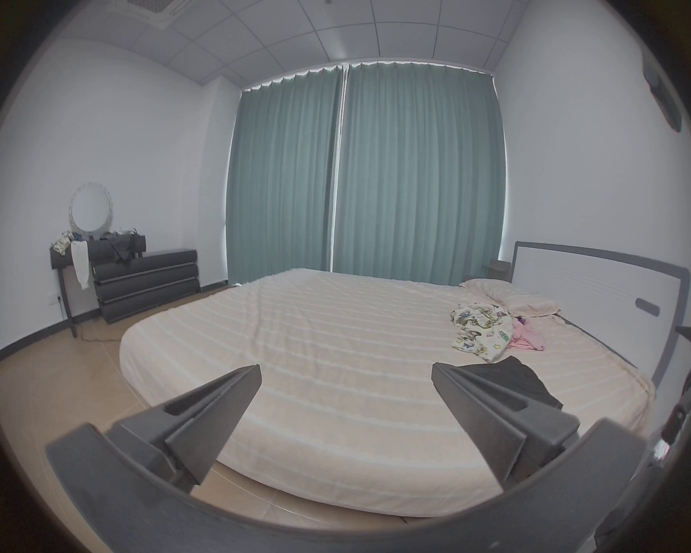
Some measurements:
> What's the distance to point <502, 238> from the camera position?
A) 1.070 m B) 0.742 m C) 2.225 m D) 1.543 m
D) 1.543 m
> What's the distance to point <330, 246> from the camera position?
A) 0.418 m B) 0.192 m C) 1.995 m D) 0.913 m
C) 1.995 m
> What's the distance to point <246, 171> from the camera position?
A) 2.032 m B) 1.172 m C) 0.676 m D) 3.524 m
A) 2.032 m
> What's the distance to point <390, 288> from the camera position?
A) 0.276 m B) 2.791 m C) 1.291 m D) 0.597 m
C) 1.291 m
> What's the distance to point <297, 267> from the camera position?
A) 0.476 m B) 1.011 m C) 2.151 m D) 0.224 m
C) 2.151 m
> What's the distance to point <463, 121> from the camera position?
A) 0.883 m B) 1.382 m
B) 1.382 m
